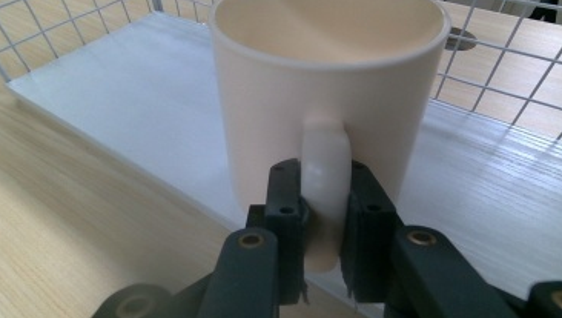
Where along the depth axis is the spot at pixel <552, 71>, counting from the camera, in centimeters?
28.8 centimeters.

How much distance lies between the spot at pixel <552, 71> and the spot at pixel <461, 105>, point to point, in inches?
4.3 inches.

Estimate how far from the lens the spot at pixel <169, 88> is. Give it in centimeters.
24.8 centimeters.

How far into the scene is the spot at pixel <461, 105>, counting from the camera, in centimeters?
25.5 centimeters.

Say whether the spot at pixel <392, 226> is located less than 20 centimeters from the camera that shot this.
Yes.

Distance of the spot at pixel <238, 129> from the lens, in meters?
0.119 meters.

